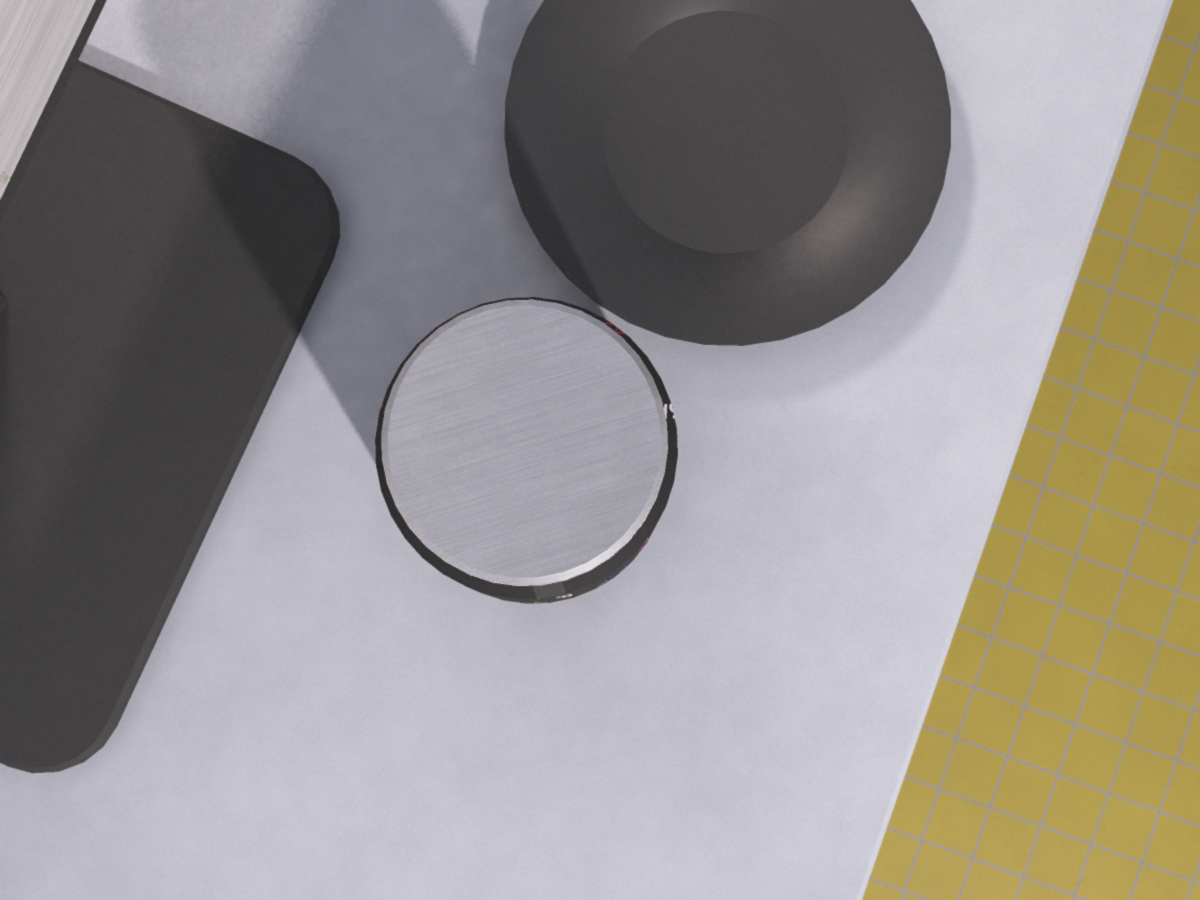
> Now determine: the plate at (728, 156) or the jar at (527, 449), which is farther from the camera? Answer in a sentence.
Of the plate at (728, 156) and the jar at (527, 449), the one with the larger depth is the plate.
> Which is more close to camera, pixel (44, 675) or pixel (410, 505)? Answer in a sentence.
Of pixel (410, 505) and pixel (44, 675), the one nearer the lens is pixel (410, 505).
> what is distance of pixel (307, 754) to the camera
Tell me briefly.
Pixel (307, 754) is at a depth of 73.4 cm.
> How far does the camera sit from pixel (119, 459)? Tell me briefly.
Pixel (119, 459) lies at roughly 73.2 cm from the camera.
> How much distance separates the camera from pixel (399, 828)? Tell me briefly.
The depth of pixel (399, 828) is 73.2 cm.
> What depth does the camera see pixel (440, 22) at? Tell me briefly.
Along the camera's viewing axis, pixel (440, 22) is 75.5 cm out.
